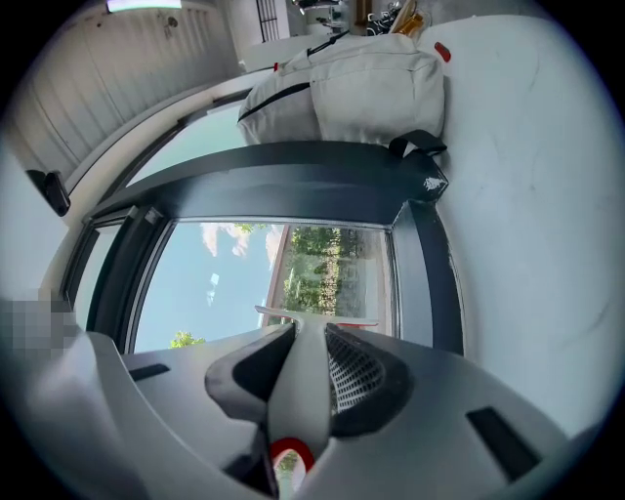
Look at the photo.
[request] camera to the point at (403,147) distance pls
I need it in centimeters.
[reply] 16.2
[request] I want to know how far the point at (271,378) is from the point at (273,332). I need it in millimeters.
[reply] 30
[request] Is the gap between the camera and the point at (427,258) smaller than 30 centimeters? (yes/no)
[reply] Yes.
